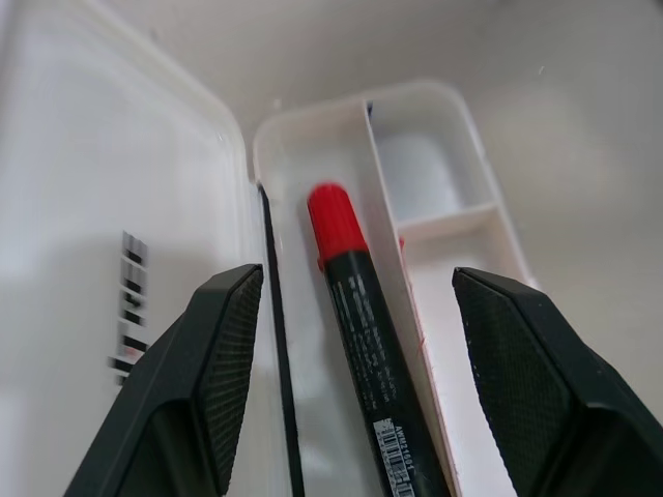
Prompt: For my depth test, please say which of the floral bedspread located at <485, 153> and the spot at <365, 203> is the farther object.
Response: Floral bedspread not found.

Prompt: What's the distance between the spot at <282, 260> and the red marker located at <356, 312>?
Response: 1.7 in.

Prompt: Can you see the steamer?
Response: Nope.

